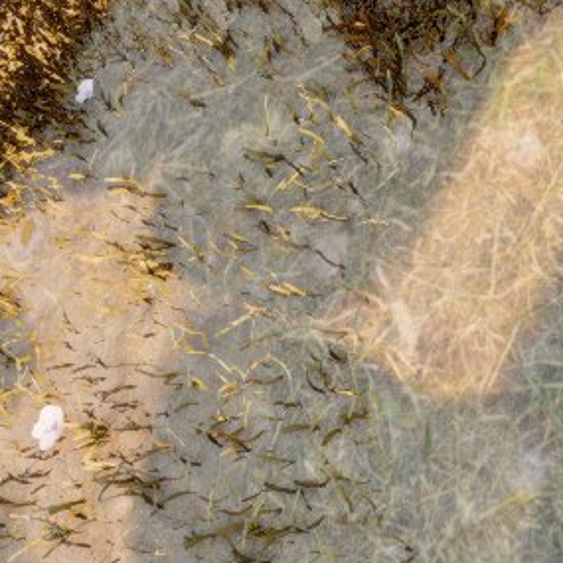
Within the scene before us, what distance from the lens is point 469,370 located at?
3663mm

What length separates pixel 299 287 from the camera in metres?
4.54

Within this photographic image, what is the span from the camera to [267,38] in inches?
214

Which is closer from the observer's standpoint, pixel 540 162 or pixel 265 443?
pixel 540 162

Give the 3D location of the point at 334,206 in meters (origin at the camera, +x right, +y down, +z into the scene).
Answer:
(0.41, -0.56, 4.53)

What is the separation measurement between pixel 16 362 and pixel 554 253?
14.9ft

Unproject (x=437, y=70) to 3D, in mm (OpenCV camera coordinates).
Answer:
(1141, -1541, 4356)

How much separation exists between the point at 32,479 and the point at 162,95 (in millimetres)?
3488

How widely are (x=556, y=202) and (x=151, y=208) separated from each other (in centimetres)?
340

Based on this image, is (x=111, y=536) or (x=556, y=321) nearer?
(x=556, y=321)

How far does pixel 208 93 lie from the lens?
5677 mm

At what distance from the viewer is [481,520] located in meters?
3.39

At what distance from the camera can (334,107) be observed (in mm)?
4770

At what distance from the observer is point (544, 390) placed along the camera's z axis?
3.39 meters

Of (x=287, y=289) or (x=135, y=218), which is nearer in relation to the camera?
(x=287, y=289)

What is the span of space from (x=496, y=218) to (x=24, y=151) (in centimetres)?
527

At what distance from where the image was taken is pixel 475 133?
4.06 metres

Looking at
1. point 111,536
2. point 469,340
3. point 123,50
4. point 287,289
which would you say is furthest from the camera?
point 123,50

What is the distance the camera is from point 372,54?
4.72 metres

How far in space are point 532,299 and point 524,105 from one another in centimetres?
133

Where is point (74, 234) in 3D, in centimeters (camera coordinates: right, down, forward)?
(-188, -48, 616)

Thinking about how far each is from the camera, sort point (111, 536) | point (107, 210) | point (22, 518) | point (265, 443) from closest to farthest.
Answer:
point (265, 443) → point (111, 536) → point (22, 518) → point (107, 210)

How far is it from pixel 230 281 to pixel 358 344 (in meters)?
1.27
